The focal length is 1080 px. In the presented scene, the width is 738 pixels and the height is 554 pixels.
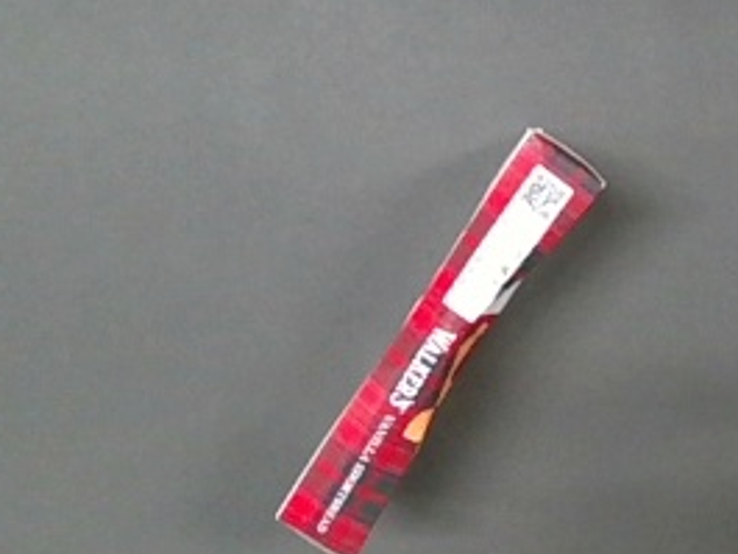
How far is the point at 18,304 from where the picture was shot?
0.596 m

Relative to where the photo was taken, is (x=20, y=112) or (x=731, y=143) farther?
(x=20, y=112)

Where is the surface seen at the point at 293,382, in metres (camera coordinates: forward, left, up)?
(0.580, 0.037, -0.056)

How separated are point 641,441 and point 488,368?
90 millimetres

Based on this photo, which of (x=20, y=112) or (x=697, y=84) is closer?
(x=697, y=84)

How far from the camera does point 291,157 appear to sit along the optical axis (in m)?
0.565

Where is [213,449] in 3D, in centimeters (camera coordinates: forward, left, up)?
(59.1, 8.0, -9.2)

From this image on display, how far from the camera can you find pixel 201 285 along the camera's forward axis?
58.0cm

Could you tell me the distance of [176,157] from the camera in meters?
0.574

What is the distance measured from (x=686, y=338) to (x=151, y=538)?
305 mm

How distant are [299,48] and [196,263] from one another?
12.2cm

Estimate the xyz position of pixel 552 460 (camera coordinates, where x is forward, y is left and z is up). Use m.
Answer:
(0.564, -0.098, -0.098)

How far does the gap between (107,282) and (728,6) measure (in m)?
0.347

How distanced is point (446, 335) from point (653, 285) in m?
0.125

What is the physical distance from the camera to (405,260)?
0.562 meters

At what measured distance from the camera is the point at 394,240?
0.562 meters

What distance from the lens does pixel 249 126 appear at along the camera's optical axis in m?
0.566

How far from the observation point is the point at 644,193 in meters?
0.539

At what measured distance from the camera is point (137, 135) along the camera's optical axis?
576 millimetres

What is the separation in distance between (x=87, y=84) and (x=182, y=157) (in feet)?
0.192

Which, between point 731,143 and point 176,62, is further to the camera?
point 176,62
